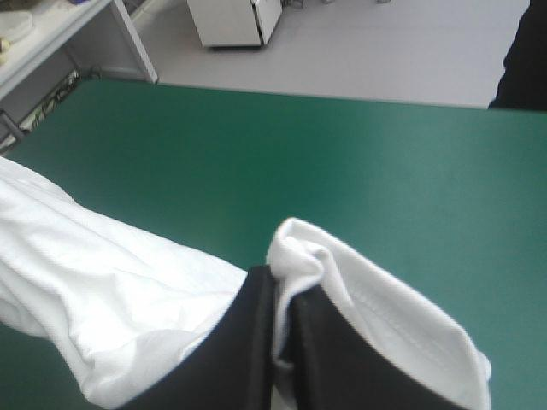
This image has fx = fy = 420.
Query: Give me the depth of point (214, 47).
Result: 101.2 in
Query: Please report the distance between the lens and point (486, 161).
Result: 25.6 in
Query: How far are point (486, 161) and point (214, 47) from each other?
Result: 86.1 in
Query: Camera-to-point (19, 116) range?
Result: 89.6 in
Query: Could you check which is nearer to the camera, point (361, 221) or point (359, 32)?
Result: point (361, 221)
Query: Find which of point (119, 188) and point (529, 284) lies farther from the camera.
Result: point (119, 188)
